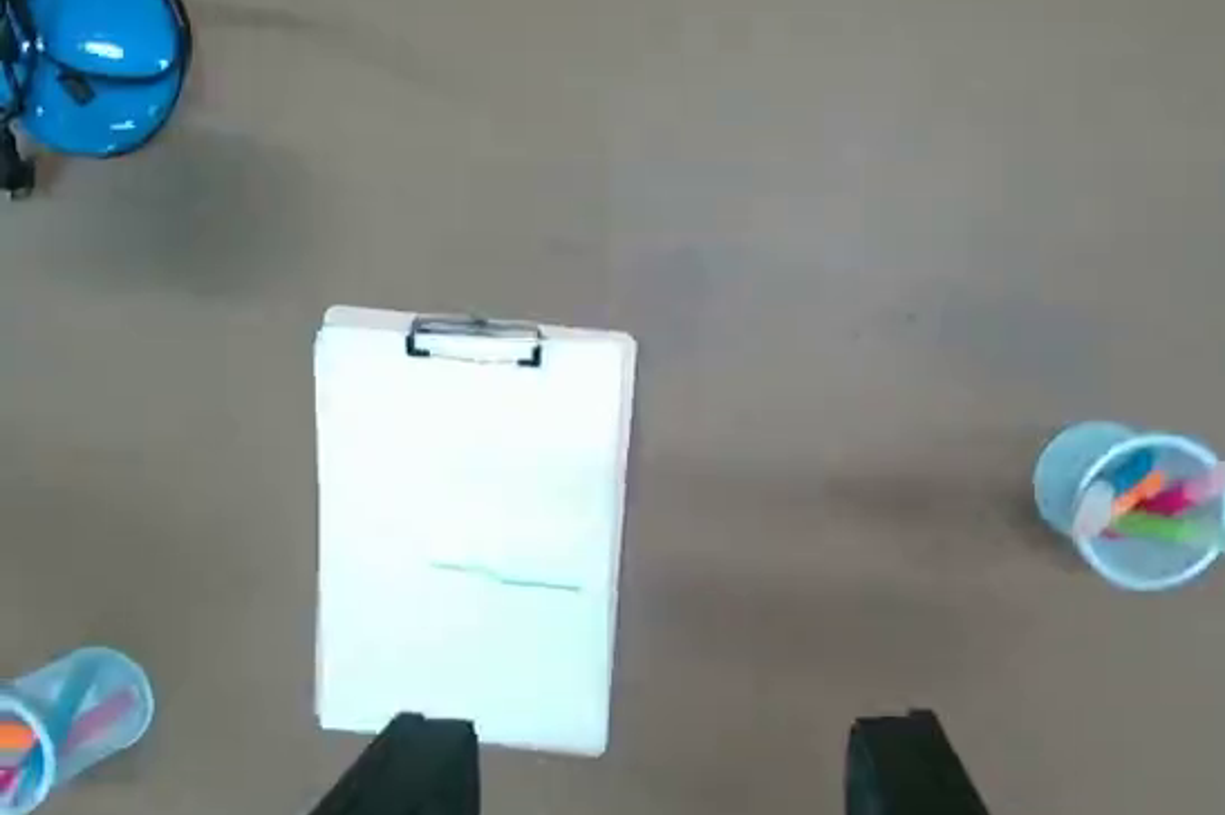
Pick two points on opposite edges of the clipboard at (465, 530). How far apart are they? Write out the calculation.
True size ≈ 22.2 cm
Edges: (318, 520), (621, 542)
Size in pixels = sqrt((621 - 318)^2 + (542 - 520)^2) = 304 px
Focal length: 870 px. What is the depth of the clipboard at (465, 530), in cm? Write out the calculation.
Distance from the camera = focal length * true size / size in pixels = 870 * 22.2 / 304 = 63.5 cm
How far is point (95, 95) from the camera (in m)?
0.57
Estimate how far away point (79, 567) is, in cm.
64.4
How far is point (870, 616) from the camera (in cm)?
60.9
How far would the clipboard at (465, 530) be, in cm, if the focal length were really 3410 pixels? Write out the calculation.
Distance from the camera = focal length * true size / size in pixels = 3410 * 22.2 / 304 = 249.0 cm
